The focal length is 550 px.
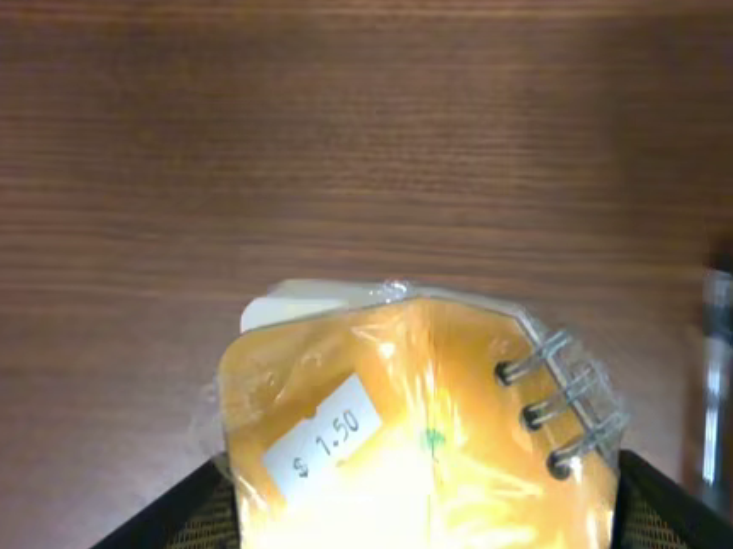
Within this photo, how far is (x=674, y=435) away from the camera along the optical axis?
0.638ft

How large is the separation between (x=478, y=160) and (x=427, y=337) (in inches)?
4.42

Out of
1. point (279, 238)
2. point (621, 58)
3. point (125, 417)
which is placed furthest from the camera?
point (125, 417)

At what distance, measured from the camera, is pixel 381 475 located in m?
0.091

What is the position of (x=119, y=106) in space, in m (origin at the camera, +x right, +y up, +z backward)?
(-0.086, 0.059, -0.207)

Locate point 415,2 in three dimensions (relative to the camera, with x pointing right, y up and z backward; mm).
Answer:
(16, 88, -179)

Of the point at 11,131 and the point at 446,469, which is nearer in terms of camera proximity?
the point at 446,469

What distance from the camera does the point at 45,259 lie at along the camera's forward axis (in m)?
0.228

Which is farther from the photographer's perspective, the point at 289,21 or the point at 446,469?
the point at 289,21

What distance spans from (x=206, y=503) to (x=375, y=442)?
26mm

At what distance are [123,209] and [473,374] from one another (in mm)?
172

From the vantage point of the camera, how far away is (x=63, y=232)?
0.734 feet

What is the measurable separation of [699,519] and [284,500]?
0.061 meters

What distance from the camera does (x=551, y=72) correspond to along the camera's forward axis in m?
0.175

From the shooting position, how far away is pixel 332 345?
0.298ft

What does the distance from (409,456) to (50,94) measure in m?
0.194

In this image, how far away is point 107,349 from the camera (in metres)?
0.233

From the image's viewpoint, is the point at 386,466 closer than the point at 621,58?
Yes

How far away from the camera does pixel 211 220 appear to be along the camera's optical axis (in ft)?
0.691

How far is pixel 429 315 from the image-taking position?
0.090 m

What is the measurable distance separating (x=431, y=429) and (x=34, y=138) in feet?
0.645

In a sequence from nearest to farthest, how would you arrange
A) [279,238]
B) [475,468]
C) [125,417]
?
[475,468]
[279,238]
[125,417]

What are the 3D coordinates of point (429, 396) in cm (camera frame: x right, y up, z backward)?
(1.1, -2.0, -9.0)
